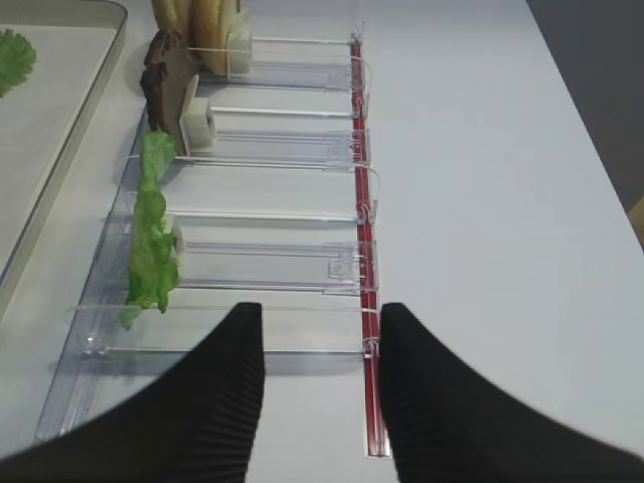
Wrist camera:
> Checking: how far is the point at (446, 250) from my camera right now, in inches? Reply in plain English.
The distance between the lens and the point at (446, 250) is 13.8 inches.
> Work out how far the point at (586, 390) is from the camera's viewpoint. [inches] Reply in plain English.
Relative to the camera, the point at (586, 390) sits at a depth of 11.5 inches.
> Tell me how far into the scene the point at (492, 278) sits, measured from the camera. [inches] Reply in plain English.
The z-distance from the camera to the point at (492, 278) is 13.3 inches.
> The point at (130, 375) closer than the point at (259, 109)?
yes
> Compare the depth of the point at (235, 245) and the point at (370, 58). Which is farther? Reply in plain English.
Seen from the camera, of the point at (235, 245) and the point at (370, 58) the further one is the point at (370, 58).
